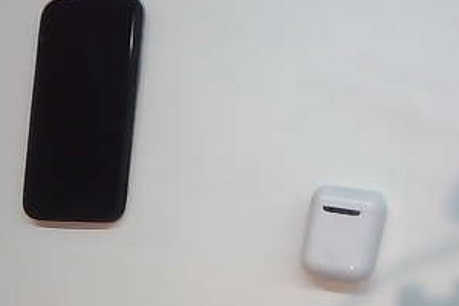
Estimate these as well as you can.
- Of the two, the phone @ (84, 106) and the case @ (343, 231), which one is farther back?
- the phone
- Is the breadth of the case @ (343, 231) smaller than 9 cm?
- yes
